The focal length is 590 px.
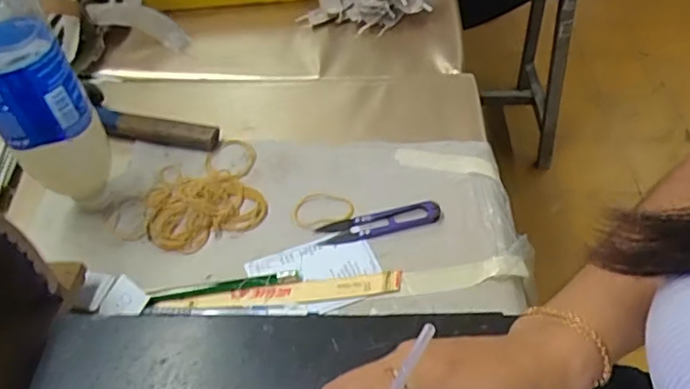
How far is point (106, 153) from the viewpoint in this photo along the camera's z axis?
463 mm

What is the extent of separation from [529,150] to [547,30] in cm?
32.1

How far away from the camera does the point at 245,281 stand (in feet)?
1.424

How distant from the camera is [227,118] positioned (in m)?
0.560

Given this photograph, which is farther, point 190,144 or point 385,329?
point 190,144

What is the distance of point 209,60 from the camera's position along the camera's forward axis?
0.635m

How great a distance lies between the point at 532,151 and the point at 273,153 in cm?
116.7

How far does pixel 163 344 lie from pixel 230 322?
0.042 m

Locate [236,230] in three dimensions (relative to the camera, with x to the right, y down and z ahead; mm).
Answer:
(-88, 29, 476)

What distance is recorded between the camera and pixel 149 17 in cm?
63.5

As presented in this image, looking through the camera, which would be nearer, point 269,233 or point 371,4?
point 269,233

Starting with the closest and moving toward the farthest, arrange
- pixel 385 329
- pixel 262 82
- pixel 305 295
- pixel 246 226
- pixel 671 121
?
pixel 385 329 → pixel 305 295 → pixel 246 226 → pixel 262 82 → pixel 671 121

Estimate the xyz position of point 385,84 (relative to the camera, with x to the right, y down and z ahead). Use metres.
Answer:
(0.041, -0.113, 0.600)

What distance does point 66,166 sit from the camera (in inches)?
17.70

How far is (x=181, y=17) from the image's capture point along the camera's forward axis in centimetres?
67.1

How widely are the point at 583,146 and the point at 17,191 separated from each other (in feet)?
4.832

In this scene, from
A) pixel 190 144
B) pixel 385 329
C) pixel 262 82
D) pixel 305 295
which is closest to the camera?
pixel 385 329

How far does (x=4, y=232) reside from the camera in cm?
34.9

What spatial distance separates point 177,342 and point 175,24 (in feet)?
1.337

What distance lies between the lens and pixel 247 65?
0.639 metres

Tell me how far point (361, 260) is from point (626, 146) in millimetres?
1423

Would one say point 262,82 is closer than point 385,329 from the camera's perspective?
No

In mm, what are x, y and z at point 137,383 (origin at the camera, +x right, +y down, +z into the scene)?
(-122, 111, 344)
